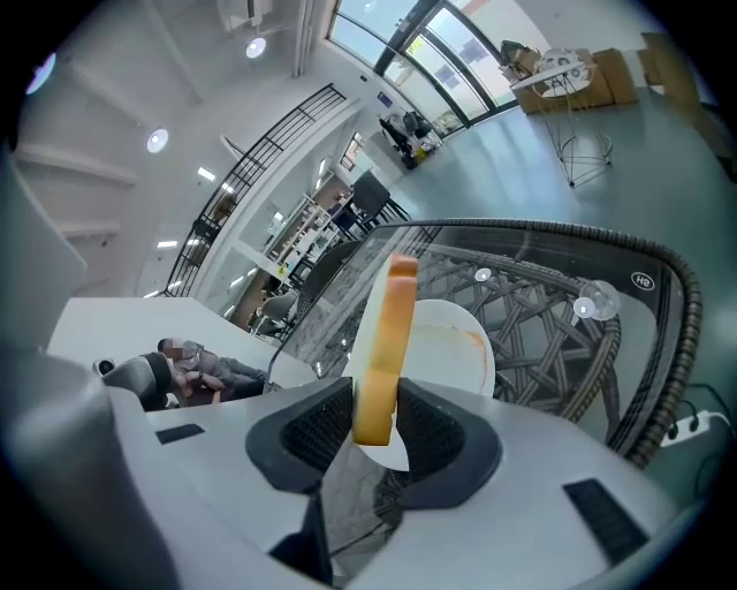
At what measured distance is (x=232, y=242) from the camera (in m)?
3.50

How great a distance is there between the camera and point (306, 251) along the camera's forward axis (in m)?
4.38

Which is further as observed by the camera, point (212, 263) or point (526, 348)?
point (212, 263)

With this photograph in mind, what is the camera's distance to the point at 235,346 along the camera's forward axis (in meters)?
2.23

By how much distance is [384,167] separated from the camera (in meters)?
4.72

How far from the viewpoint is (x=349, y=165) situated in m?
5.61

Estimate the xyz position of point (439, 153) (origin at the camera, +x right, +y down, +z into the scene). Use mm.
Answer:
(1507, -3066, 3057)

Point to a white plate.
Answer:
(450, 345)

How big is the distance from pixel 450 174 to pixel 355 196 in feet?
5.11

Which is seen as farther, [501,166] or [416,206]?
[416,206]

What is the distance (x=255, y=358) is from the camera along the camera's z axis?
7.794 feet

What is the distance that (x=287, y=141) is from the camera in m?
3.41

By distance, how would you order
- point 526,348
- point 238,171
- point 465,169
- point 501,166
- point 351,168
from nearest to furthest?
point 526,348 → point 501,166 → point 465,169 → point 238,171 → point 351,168

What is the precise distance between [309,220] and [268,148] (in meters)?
2.27

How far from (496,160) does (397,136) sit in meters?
3.15

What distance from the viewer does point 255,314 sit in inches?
287.96

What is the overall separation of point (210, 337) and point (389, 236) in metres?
2.80

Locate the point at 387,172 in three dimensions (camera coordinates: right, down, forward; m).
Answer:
(0.541, -3.813, 4.794)
